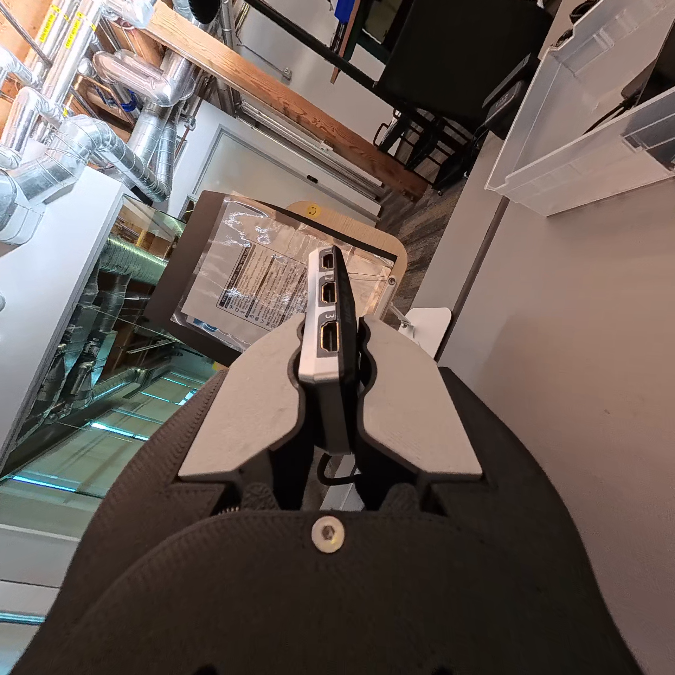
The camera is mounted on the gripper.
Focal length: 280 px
Quick one: depth of the spot at pixel (57, 557)? Answer in a sentence.
The spot at pixel (57, 557) sits 2.30 meters from the camera.
Tell me by how much the spot at pixel (383, 112) is farther from the camera than the spot at pixel (38, 242). Answer in a sentence.
The depth of the spot at pixel (383, 112) minus the depth of the spot at pixel (38, 242) comes out to 2.34 meters.
Check the photo: how much farther is the spot at pixel (14, 227) than the spot at pixel (482, 544)? Answer in a sentence.
Taking the spot at pixel (482, 544) as the reference, the spot at pixel (14, 227) is farther away by 1.97 meters.
Depth of the spot at pixel (8, 218) from the viewer? Answer in a sentence.
The distance from the camera to the spot at pixel (8, 218) is 1.94 meters.
The spot at pixel (70, 553) is how far from the camera? Answer in a sentence.
The camera sees the spot at pixel (70, 553) at a depth of 2.32 meters.
